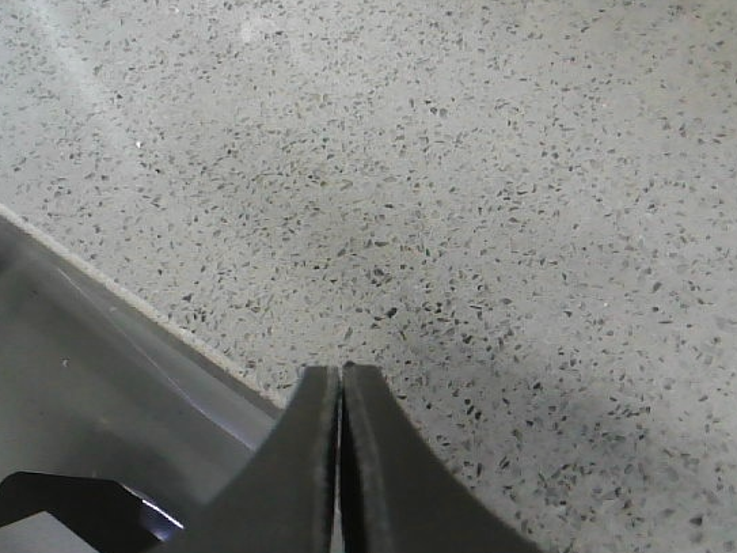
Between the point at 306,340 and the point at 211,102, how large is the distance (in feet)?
0.333

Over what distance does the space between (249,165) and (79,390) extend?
34.35 inches

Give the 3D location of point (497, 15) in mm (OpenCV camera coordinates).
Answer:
(50, -101, 261)

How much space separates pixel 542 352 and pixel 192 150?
13.8cm

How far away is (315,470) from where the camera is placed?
0.080 m

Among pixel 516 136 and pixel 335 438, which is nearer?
pixel 335 438

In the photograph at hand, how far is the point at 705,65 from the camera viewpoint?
248 mm

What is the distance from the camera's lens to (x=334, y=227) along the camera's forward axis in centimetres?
22.2

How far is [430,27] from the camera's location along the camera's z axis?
259mm

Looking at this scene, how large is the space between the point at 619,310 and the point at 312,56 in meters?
0.143

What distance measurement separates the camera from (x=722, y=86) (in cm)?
24.4

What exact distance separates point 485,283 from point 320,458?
13.7cm

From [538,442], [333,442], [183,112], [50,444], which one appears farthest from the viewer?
[50,444]

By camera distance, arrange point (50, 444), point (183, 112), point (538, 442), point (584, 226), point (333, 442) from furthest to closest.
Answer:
1. point (50, 444)
2. point (183, 112)
3. point (584, 226)
4. point (538, 442)
5. point (333, 442)

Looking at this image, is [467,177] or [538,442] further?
[467,177]

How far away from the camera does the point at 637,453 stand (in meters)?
0.190

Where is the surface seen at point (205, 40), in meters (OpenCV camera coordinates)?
(-0.064, -0.093, 0.258)

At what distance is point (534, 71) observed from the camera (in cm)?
24.8

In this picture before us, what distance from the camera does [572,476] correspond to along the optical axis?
0.187 m

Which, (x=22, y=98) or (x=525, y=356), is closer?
(x=525, y=356)

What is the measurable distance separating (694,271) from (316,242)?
118 millimetres

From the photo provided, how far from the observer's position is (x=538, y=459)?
189mm

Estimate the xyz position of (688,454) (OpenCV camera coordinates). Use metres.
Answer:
(0.087, 0.048, 0.189)
